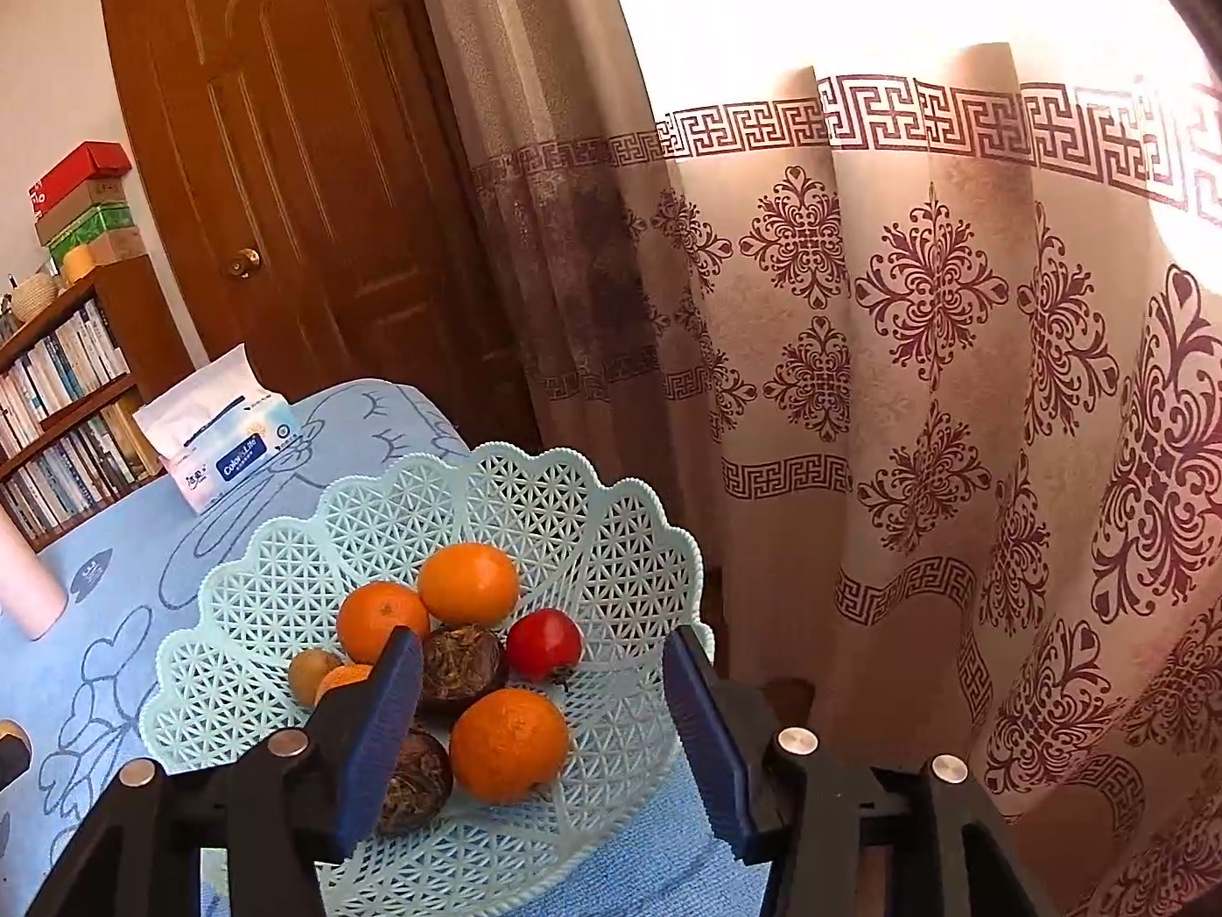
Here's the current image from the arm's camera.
Input: Which way does the red fruit at column 544, row 644 have to go in the picture to reach the pale green lattice basket at column 588, row 506? Up or down?
Output: Up.
Input: Does the red fruit at column 544, row 644 span less than 0.7 in in width? Return a boolean.
Output: False
